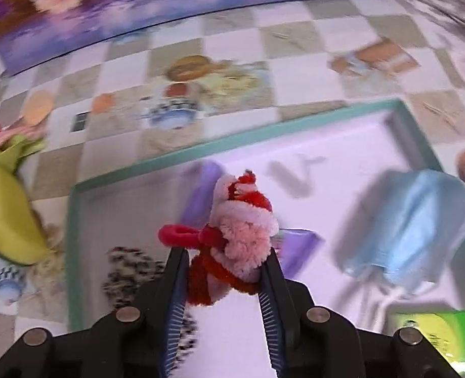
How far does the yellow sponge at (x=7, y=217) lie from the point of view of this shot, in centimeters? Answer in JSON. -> {"value_cm": 20.1}
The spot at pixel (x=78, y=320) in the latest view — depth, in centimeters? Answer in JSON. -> {"value_cm": 20.9}
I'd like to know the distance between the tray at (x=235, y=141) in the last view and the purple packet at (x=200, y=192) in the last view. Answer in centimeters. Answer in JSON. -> {"value_cm": 5.1}
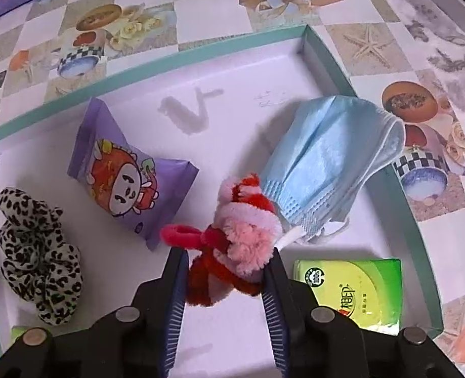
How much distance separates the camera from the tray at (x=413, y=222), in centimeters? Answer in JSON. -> {"value_cm": 16.0}
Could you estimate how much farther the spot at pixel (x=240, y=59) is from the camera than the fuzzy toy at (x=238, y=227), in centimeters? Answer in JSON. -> {"value_cm": 11.6}
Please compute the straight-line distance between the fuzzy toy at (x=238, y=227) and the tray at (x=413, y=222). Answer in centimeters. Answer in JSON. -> {"value_cm": 11.6}
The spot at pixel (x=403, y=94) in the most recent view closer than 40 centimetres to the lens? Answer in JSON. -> {"value": true}
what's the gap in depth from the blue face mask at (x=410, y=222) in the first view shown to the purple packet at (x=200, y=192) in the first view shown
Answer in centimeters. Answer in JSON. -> {"value_cm": 4.0}
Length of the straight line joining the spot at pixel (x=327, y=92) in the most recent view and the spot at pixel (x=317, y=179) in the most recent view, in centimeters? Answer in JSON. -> {"value_cm": 8.1}
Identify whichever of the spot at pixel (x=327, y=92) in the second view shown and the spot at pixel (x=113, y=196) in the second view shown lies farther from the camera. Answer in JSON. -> {"value": "spot at pixel (x=327, y=92) in the second view shown"}
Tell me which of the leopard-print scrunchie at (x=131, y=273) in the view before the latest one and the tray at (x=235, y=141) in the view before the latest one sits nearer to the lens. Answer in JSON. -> {"value": "leopard-print scrunchie"}
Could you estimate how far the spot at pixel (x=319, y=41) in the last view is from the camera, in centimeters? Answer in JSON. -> {"value_cm": 20.2}
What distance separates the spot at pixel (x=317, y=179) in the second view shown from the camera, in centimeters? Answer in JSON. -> {"value_cm": 17.1}
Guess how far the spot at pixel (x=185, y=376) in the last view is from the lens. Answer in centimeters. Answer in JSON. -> {"value_cm": 16.6}
